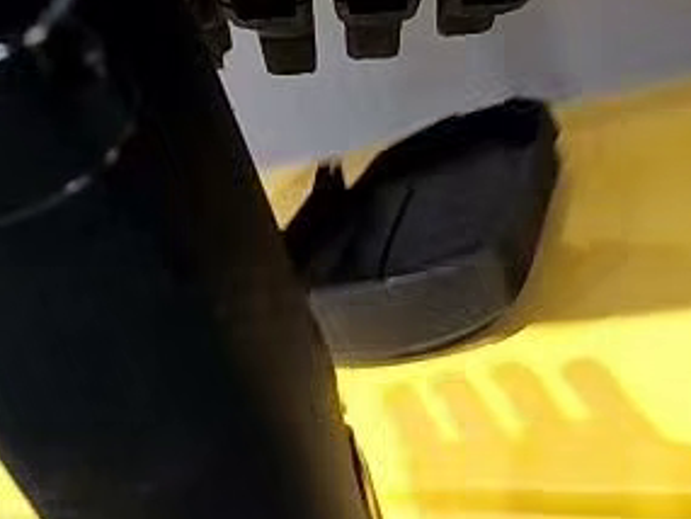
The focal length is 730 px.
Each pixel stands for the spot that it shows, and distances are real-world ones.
Q: What's the spatial distance between the spot at pixel <546, 141> and the spot at pixel <289, 457>? Round it. Reply in plain English.
A: About 34 centimetres.
Q: What's the spatial distance between the spot at pixel <512, 331> and the spot at pixel <258, 258>? Round it. Reply in plain English.
A: About 24 centimetres.
Q: Compare the depth of the spot at pixel <512, 331> and the spot at pixel <258, 258>. Which is farther? Reply in plain English.
A: The spot at pixel <512, 331> is the more distant one.
Q: What's the camera depth reading for the spot at pixel <98, 478>? Round it. Reply in plain English.
A: 6 centimetres from the camera.
Q: From this vantage point, how far off is the spot at pixel <289, 457>? Round it. Reply in plain English.
A: 7 centimetres, roughly.
Q: Let me know the depth of the spot at pixel <71, 318>. Round it. Reply in plain English.
A: Somewhere near 6 centimetres.
Q: What distance separates the spot at pixel <40, 447> from the camera? Round it. Reply in plain English.
A: 6 centimetres or so.
